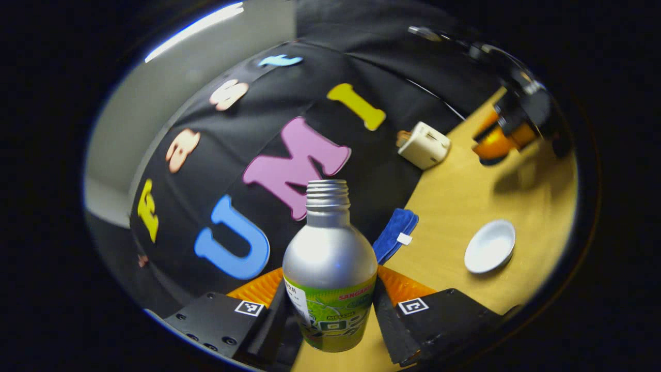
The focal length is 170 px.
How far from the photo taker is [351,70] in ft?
2.247

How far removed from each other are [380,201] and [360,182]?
0.407 ft

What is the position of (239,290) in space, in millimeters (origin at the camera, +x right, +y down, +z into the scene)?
(-58, 74, 75)

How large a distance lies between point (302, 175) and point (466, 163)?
575 mm

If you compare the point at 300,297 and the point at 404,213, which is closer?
the point at 300,297

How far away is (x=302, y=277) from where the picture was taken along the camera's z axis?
76 millimetres

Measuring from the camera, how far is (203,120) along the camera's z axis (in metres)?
0.646

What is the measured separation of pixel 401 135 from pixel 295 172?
19.91 inches

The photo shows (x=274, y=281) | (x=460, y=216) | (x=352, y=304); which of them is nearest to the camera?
(x=352, y=304)

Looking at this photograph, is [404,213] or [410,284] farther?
[404,213]

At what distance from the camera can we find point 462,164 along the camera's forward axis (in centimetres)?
40.4

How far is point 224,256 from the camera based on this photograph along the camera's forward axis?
51.0cm

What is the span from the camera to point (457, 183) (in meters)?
0.381

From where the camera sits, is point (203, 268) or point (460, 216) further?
point (203, 268)

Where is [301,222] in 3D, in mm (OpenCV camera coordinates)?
(-98, 134, 564)

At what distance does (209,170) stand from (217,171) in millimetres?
52

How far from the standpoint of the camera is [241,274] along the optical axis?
496 mm

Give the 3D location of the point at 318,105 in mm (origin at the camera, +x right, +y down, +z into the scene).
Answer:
(-49, -435, 660)

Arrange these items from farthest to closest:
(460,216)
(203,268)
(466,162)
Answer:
(203,268) > (466,162) > (460,216)

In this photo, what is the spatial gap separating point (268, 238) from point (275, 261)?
10.1 cm

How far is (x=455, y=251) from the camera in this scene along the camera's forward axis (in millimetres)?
241

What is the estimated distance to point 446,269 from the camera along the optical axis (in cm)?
22.7

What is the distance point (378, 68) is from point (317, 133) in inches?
23.79
